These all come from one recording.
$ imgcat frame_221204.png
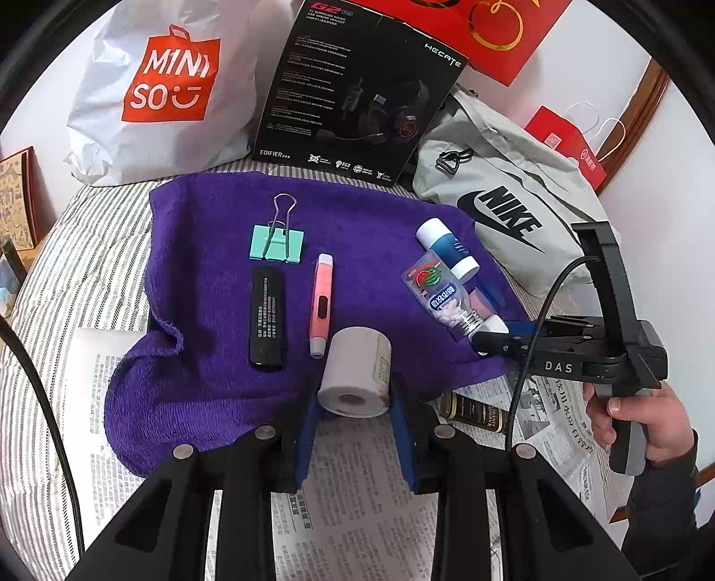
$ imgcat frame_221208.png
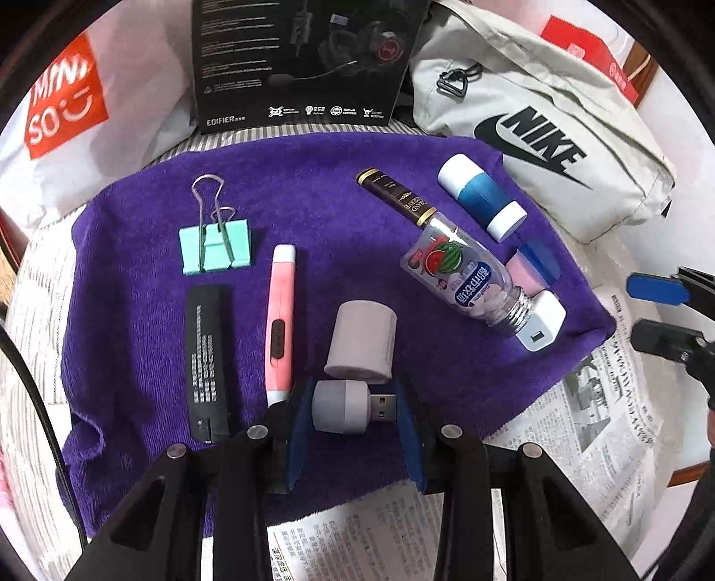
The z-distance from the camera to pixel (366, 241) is 6.7 inches.
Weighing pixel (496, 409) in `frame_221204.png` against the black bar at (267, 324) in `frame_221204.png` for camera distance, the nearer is the black bar at (267, 324) in `frame_221204.png`.
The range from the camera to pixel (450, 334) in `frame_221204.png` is 9.5 inches.
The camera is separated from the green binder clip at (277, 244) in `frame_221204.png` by 8.2 inches.
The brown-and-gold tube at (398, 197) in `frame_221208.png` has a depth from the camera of 7.2 inches.
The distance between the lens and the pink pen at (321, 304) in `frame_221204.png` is 7.3 inches.
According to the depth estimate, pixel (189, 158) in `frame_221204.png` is 8.6 inches from the camera.
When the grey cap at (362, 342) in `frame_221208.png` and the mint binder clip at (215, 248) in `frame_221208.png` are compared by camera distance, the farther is the mint binder clip.
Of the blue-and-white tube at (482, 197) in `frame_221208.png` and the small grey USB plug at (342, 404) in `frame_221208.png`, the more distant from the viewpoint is the blue-and-white tube.
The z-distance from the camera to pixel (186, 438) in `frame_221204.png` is 4.0 inches.
